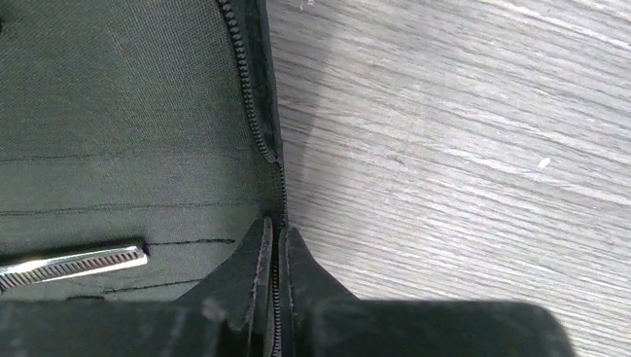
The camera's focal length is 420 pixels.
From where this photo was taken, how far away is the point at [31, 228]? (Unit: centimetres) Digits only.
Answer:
14
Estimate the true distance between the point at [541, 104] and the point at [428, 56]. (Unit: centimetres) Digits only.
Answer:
4
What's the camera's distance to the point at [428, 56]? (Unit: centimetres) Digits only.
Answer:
13
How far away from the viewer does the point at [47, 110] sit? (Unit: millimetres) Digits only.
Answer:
125
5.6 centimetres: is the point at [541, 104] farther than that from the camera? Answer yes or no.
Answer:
Yes.
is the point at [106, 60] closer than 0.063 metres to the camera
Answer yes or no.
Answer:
No.
